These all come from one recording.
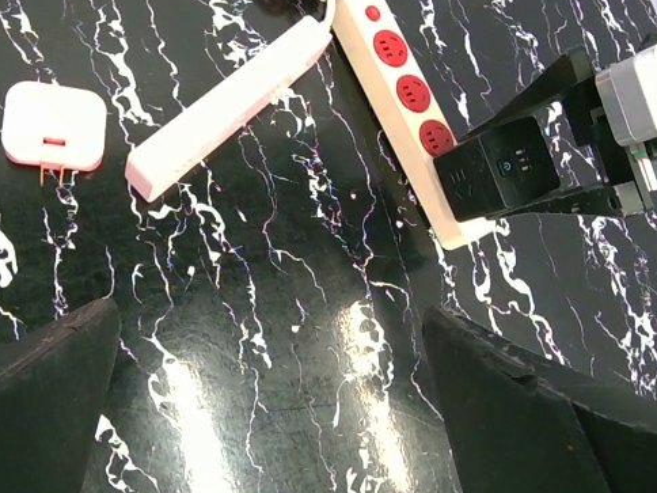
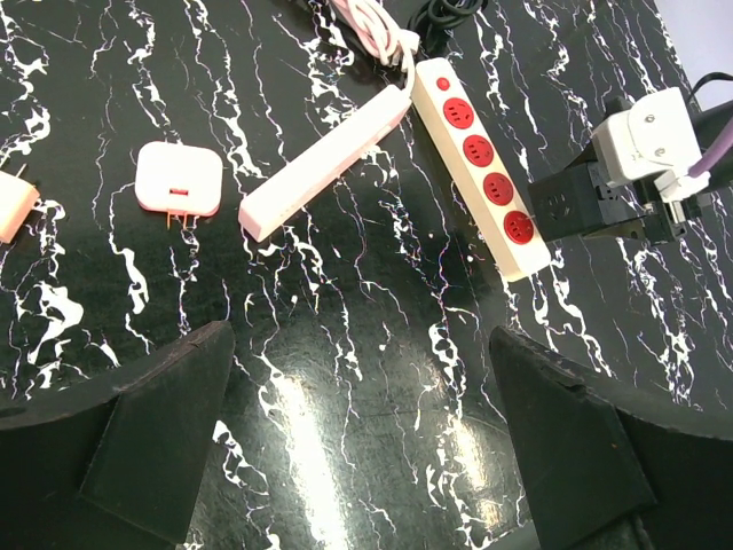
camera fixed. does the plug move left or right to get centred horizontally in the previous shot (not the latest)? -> left
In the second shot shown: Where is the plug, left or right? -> left
